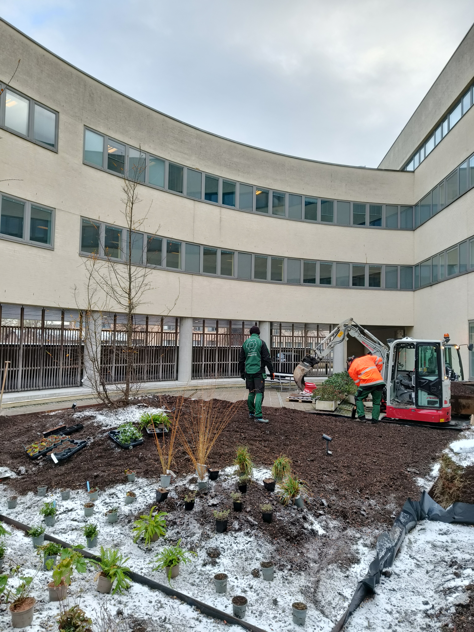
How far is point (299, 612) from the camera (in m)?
3.004
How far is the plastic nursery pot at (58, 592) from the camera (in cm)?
314.5
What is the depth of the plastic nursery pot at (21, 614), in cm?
286.7
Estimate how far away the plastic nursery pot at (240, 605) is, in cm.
304.9
